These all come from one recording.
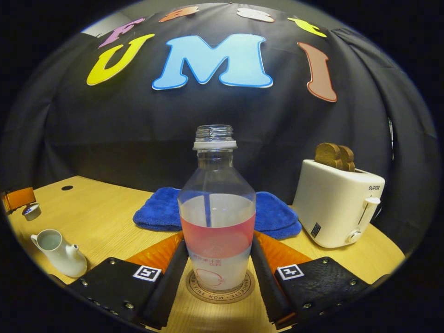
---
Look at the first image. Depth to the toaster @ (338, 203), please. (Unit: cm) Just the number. 17.3
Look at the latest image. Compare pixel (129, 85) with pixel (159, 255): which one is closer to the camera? pixel (159, 255)
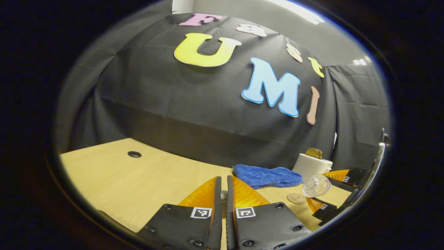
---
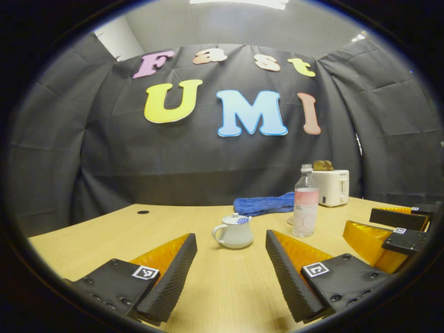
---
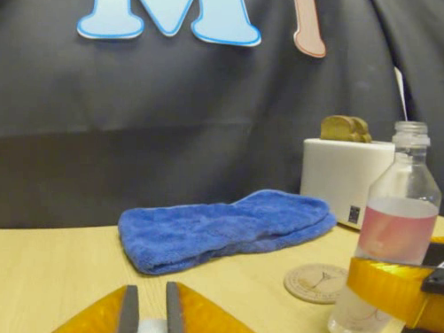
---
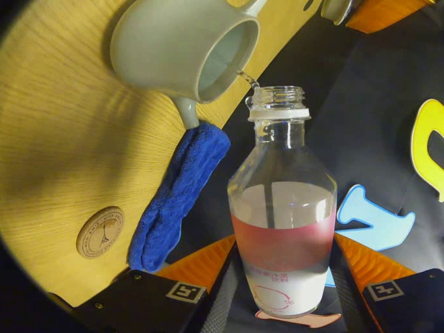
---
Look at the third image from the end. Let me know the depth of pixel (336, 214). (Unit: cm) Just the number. 40.9
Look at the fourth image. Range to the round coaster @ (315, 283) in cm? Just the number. 30.7
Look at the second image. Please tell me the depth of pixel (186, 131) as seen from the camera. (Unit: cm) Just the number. 50.0
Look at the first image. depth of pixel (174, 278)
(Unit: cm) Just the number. 6.9
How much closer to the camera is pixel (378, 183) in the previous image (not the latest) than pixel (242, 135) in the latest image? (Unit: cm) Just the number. 30.6
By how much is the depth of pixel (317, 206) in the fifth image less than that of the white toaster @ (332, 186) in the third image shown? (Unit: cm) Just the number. 40.7
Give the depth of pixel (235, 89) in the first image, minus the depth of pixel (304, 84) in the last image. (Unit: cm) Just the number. -10.7
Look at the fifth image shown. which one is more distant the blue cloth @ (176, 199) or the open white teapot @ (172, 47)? blue cloth
